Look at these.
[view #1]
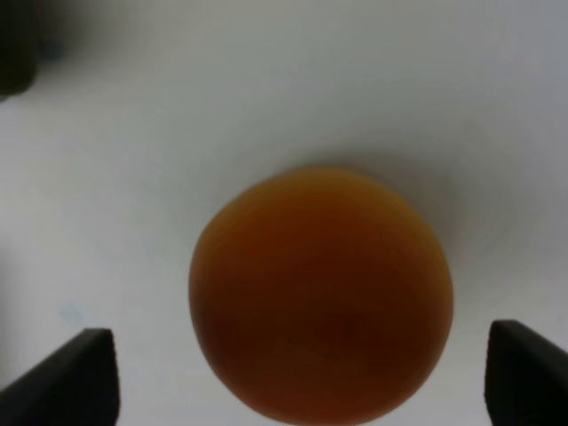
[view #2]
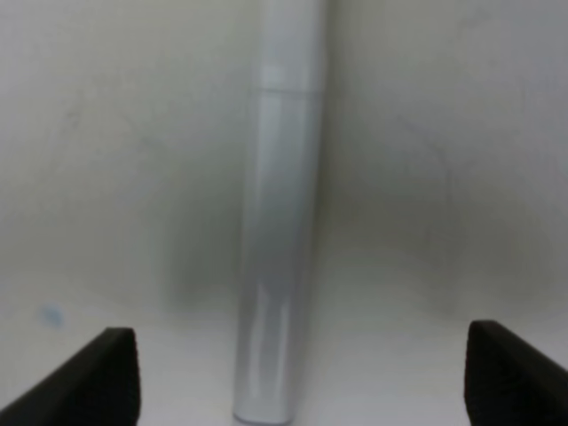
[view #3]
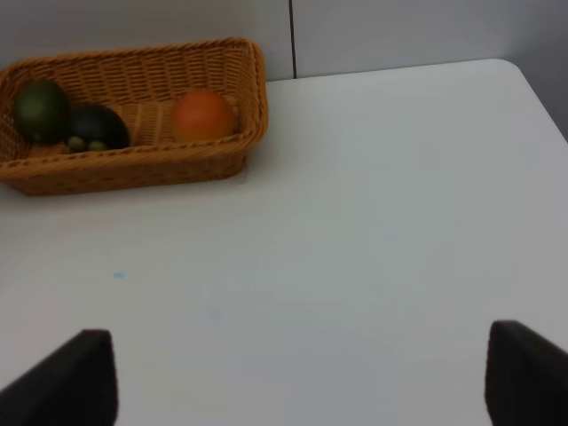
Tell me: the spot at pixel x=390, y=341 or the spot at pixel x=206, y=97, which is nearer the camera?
the spot at pixel x=390, y=341

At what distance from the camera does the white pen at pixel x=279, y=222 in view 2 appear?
0.134 m

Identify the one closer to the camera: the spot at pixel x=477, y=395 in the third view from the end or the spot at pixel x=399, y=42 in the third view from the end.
the spot at pixel x=399, y=42 in the third view from the end

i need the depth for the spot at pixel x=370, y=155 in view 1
0.163 m

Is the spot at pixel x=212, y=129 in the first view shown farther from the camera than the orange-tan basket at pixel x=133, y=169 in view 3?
nope

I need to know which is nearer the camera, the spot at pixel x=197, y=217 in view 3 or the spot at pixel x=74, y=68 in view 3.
the spot at pixel x=197, y=217 in view 3

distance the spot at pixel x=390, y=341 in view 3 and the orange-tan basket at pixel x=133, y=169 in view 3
0.285 m

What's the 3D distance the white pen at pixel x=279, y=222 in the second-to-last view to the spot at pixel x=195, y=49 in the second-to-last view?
0.045 m

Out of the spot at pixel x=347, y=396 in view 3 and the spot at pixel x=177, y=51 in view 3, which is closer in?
the spot at pixel x=347, y=396 in view 3

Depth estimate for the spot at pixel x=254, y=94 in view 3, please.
0.551 m

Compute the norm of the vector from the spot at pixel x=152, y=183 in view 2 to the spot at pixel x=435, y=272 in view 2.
0.076 m

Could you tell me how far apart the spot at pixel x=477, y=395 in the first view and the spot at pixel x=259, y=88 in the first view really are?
0.126 m

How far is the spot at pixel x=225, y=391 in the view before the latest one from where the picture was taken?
0.150 m

